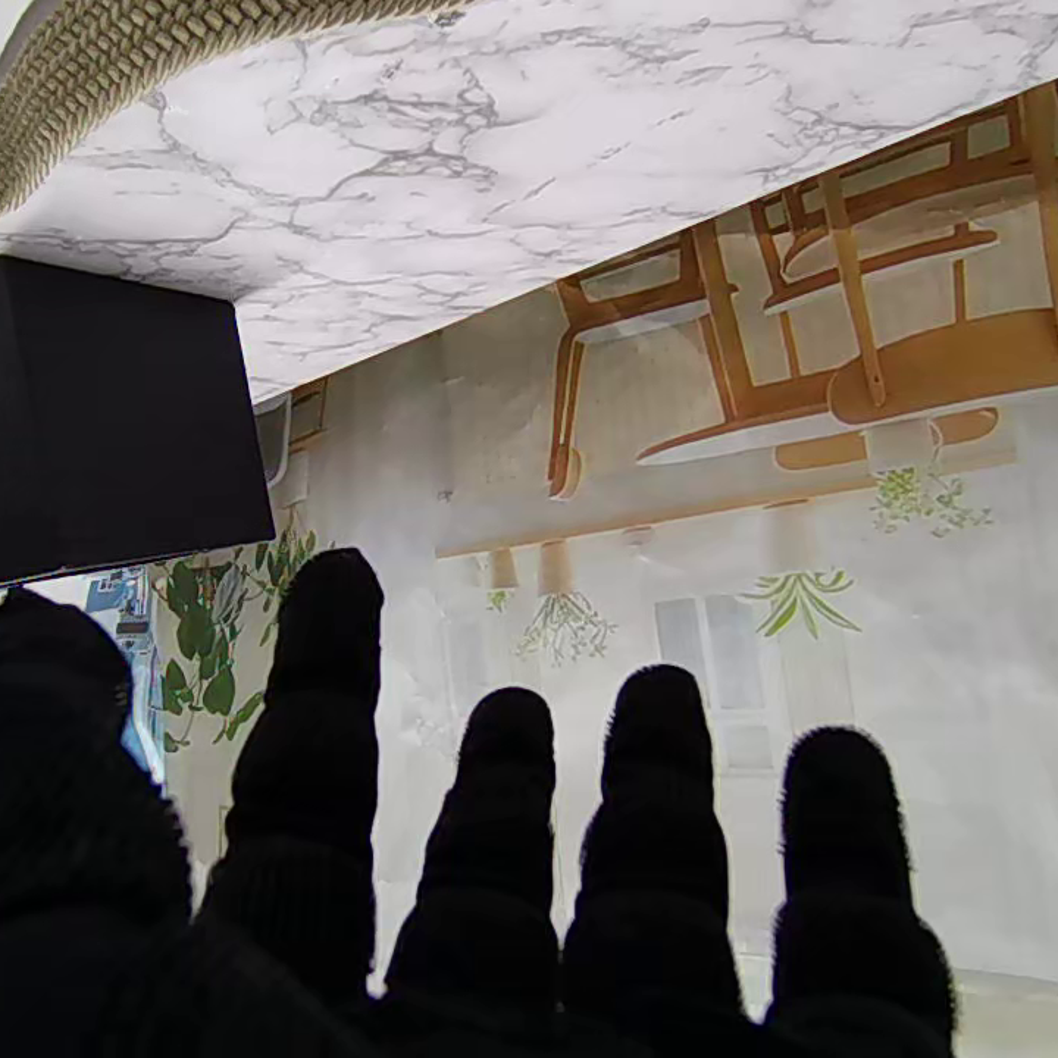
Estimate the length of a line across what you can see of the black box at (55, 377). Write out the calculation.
Actual span ≈ 14.7 cm
Endpoints: (34, 263), (91, 569)
Span in the image = √((91 − 34)² + (569 − 263)²) = 311 px
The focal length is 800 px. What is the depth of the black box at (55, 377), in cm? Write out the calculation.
Distance from the camera = focal length × actual span ÷ span in the image = 800 × 14.7 ÷ 311 = 37.8 cm
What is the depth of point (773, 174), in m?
0.426
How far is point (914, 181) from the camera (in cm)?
57.5
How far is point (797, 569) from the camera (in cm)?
62.8
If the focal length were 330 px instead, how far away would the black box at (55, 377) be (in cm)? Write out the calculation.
Distance from the camera = focal length × actual span ÷ span in the image = 330 × 14.7 ÷ 311 = 15.6 cm
